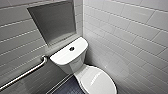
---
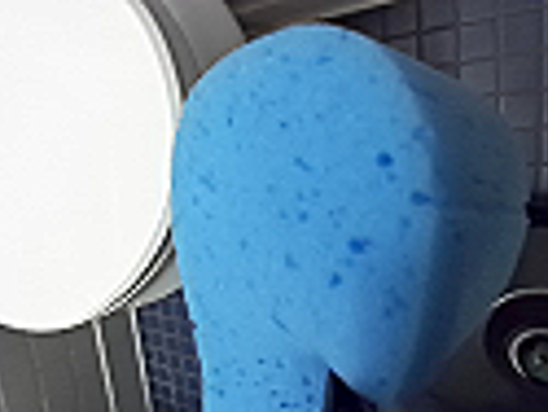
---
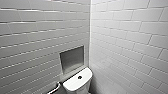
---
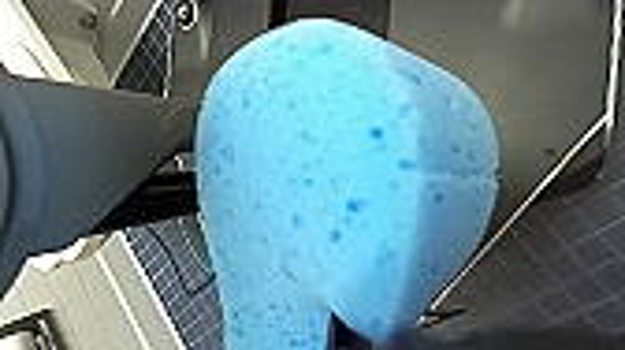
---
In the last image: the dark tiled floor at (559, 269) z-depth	0.603m
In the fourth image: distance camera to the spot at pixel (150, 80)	1.050m
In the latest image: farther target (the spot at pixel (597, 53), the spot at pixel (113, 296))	the spot at pixel (113, 296)
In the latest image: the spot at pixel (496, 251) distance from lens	0.644m
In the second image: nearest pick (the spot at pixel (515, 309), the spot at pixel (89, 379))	the spot at pixel (515, 309)
